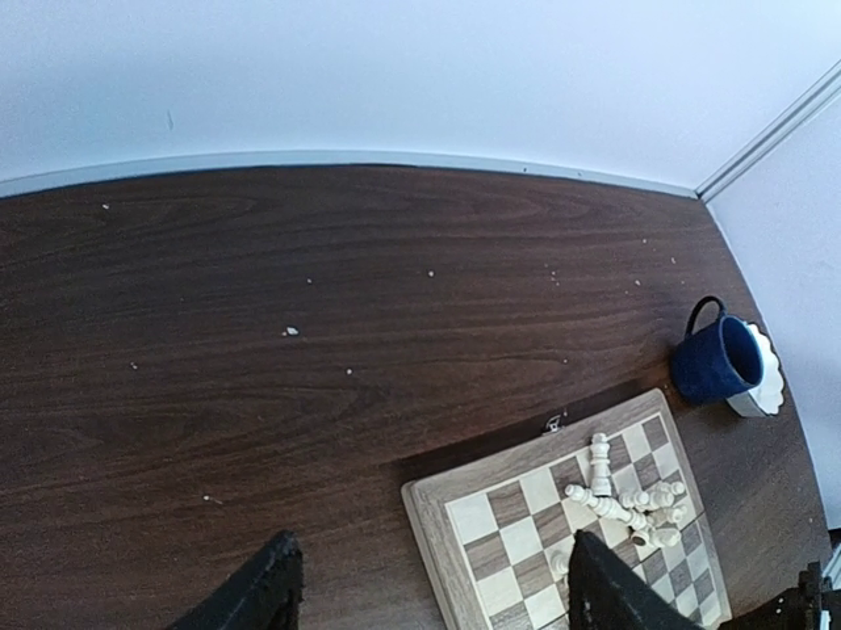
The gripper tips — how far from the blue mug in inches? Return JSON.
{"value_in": 17.1}

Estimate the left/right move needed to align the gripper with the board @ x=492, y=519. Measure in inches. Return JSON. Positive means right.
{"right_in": 1.6}

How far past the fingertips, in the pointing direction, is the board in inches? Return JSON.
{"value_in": 6.1}

